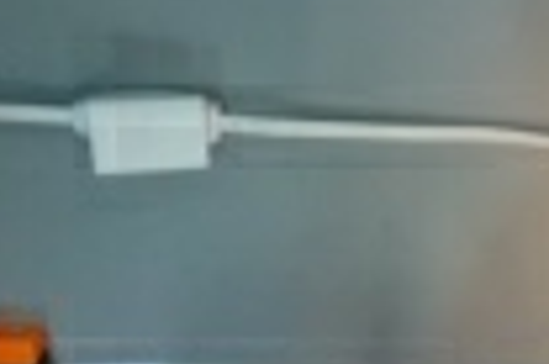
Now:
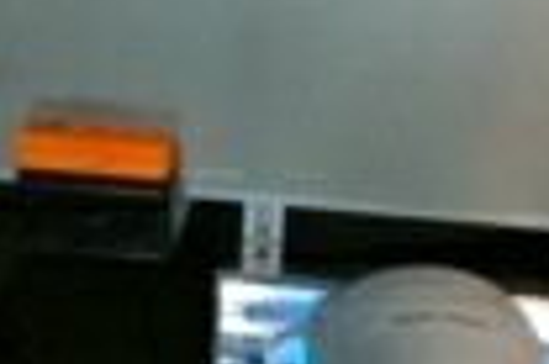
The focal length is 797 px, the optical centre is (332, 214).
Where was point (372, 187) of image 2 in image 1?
[217, 354]
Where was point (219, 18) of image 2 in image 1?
[68, 235]
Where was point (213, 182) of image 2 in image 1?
[81, 358]
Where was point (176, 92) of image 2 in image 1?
[40, 292]
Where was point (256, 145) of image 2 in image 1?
[113, 328]
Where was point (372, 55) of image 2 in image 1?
[201, 256]
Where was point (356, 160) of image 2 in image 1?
[200, 335]
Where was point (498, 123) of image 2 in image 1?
[315, 301]
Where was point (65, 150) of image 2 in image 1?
out of view
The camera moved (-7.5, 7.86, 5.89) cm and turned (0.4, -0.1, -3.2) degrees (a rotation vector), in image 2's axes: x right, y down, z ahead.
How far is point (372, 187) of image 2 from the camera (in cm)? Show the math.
Same point in image 1: (217, 354)
Lens distortion: small
With the camera's turn undone = (217, 354) rotated by (-0.4, 0.1, 3.2) degrees = (210, 353)
Disparity in y = 353 - 187 = 166 px
Pixels from centre = 353 - 214 = 139 px
Depth = (focal length * move down - pixels from centre * move ahead) / disparity = (797 * 7.86 - 139 * 5.89) / 166 = (6264.42 - 818.71) / 166 = 5445.71 / 166 = 32.8 cm
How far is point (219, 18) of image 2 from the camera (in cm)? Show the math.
Same point in image 1: (68, 235)
Lens distortion: small
With the camera's turn undone = (68, 235) rotated by (-0.4, 0.1, 3.2) degrees = (69, 226)
Disparity in y = 226 - 18 = 208 px
Pixels from centre = 226 - 214 = 12 px
Depth = (focal length * move down - pixels from centre * move ahead) / disparity = (797 * 7.86 - 12 * 5.89) / 208 = (6264.42 - 70.68) / 208 = 6193.74 / 208 = 29.8 cm
